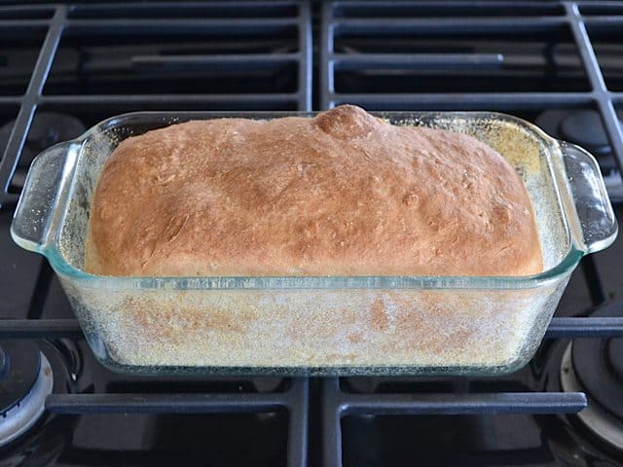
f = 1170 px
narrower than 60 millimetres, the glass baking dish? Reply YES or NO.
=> NO
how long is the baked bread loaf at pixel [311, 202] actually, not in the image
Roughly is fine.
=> Maybe 201 millimetres.
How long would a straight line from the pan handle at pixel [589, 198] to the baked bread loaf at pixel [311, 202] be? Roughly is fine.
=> Roughly 134 millimetres in a straight line.
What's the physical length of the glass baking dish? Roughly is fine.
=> My estimate is 273 millimetres.
